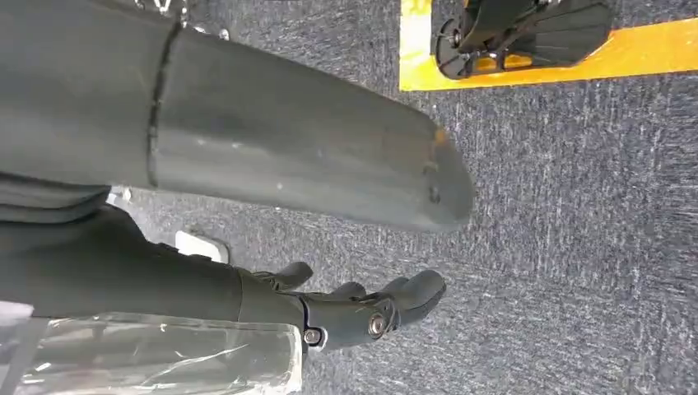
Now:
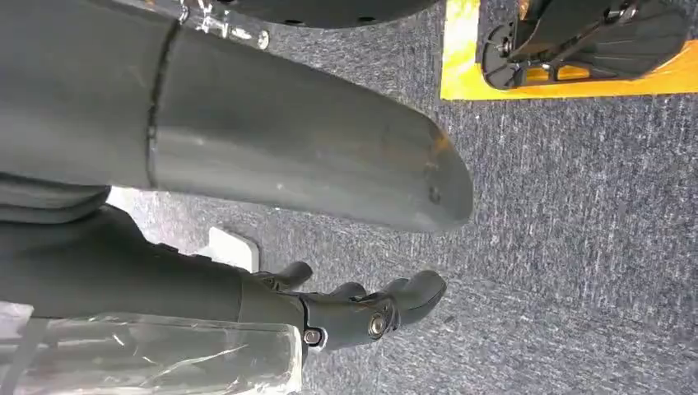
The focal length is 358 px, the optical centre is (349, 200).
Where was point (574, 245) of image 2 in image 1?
[527, 222]
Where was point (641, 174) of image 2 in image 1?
[581, 152]
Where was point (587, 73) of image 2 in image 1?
[529, 62]
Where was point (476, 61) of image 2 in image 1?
[431, 53]
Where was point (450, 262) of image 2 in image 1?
[416, 248]
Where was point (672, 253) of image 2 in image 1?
[610, 222]
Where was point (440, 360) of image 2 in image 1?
[411, 344]
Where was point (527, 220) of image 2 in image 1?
[484, 201]
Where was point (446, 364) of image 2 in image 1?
[417, 347]
